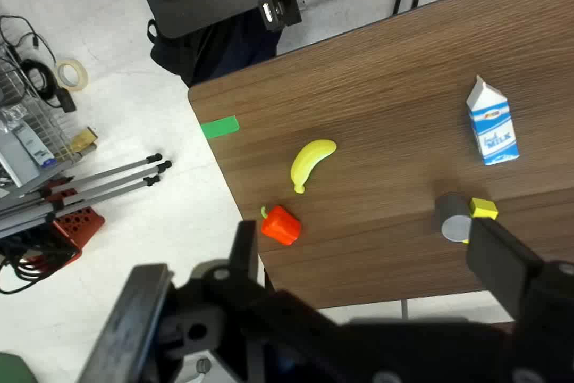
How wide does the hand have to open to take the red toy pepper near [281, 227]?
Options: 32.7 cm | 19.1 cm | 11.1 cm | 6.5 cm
6.5 cm
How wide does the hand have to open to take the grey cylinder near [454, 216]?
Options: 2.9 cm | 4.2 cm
4.2 cm
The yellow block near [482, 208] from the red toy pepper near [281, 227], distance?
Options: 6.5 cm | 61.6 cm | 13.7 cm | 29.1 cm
29.1 cm
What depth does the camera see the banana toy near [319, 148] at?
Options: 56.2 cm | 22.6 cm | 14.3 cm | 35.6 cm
56.2 cm
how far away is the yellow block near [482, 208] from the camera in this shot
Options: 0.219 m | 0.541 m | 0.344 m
0.541 m
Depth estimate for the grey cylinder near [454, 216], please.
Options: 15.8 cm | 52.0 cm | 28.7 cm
52.0 cm
